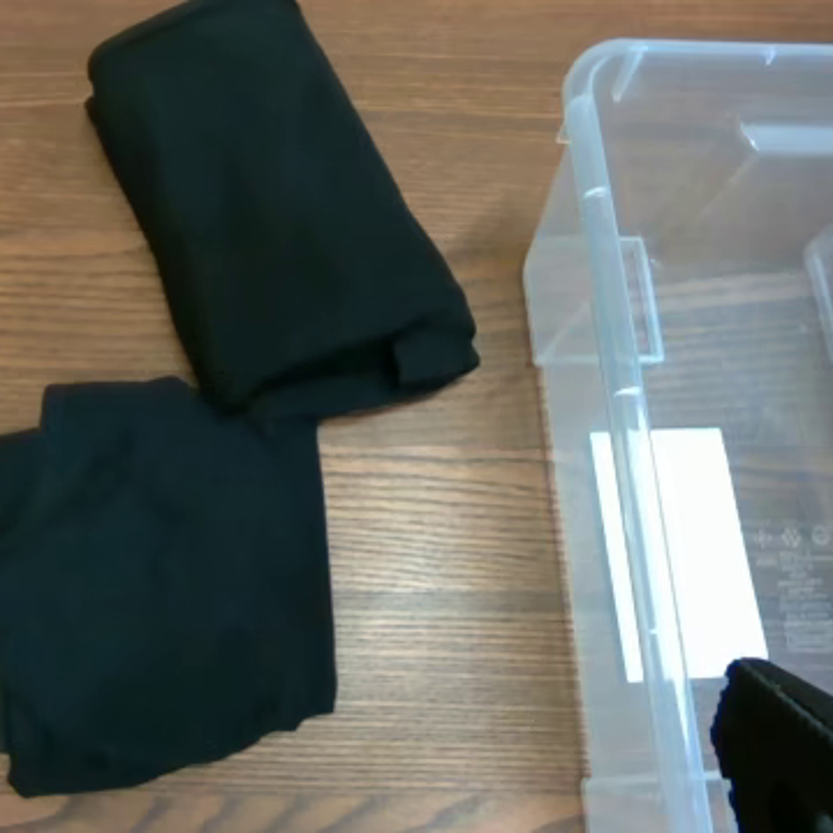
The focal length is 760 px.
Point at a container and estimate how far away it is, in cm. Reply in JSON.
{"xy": [811, 253], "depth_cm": 43.0}
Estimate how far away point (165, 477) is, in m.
0.336
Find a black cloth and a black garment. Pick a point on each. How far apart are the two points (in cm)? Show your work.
Black cloth: pixel (137, 581), depth: about 32.0 cm
Black garment: pixel (322, 320), depth: about 33.9 cm
Gap in the image plane: about 13.8 cm
Depth gap = 33.9 - 32.0 = 1.9 cm
Distance = sqrt(gap in the image plane^2 + depth gap^2) = sqrt(13.8^2 + 1.9^2) = 13.9 cm
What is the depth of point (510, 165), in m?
0.447
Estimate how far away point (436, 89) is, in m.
0.461
